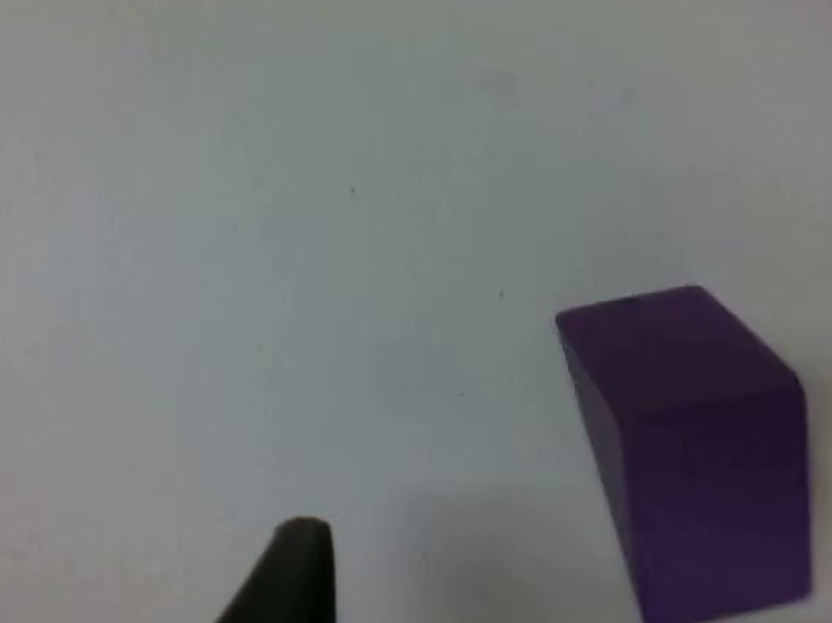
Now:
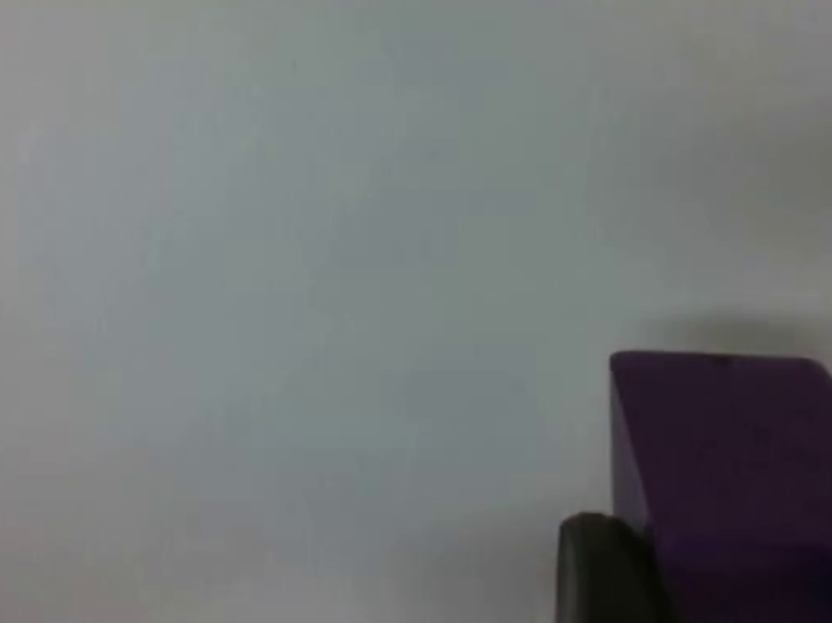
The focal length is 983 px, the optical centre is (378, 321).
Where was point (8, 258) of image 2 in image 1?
[22, 376]
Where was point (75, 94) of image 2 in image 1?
[127, 225]
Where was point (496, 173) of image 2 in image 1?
[540, 378]
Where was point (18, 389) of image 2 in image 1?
[1, 517]
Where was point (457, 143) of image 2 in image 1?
[505, 341]
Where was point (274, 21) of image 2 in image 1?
[340, 193]
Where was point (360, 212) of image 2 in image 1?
[397, 392]
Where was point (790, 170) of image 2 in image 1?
[831, 428]
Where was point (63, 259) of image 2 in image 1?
[80, 388]
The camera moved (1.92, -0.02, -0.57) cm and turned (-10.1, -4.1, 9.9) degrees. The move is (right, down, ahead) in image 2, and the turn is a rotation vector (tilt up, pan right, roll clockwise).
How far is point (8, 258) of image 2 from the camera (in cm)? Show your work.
Same point in image 1: (22, 376)
Lens distortion: small
Corrected for the turn = (22, 376) rotated by (10.1, 4.1, -9.9) degrees = (99, 257)
Disparity in x = 99 - 8 = 91 px
Pixels from centre = 99 - 378 = -279 px
Depth = (focal length · move right - pixels from centre · move ahead) / disparity = (983 · 1.92 - (-279) · (-0.57)) / 91 = (1887.36 - 159.03) / 91 = 1728.33 / 91 = 19.0 cm
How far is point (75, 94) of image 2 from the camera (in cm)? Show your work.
Same point in image 1: (127, 225)
Lens distortion: small
Corrected for the turn = (127, 225) rotated by (10.1, 4.1, -9.9) degrees = (166, 89)
Disparity in x = 166 - 75 = 91 px
Pixels from centre = 166 - 378 = -212 px
Depth = (focal length · move right - pixels from centre · move ahead) / disparity = (983 · 1.92 - (-212) · (-0.57)) / 91 = (1887.36 - 120.84) / 91 = 1766.52 / 91 = 19.4 cm
